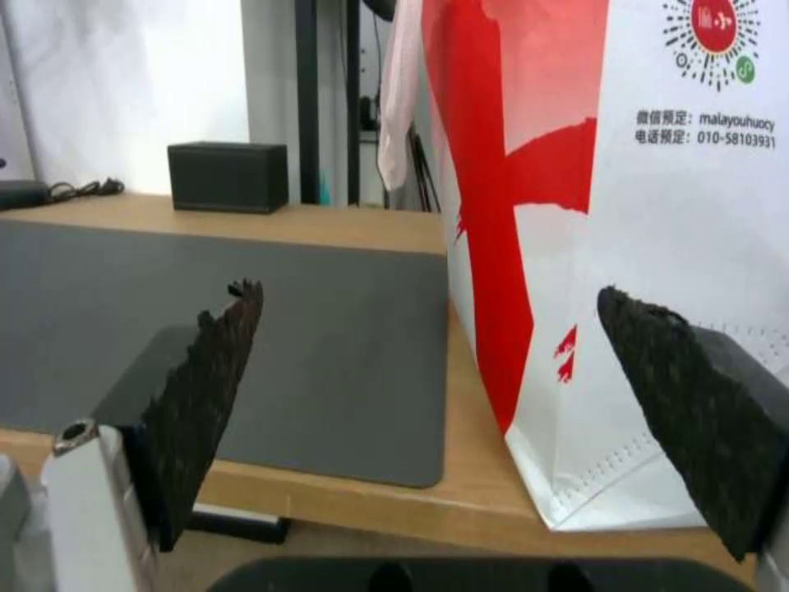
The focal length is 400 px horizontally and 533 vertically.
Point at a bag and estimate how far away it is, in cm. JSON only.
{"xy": [612, 138], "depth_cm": 18.6}
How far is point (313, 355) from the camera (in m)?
0.381
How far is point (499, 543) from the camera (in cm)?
25.6
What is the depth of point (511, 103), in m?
0.203
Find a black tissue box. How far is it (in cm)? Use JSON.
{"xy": [214, 175], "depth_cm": 79.1}
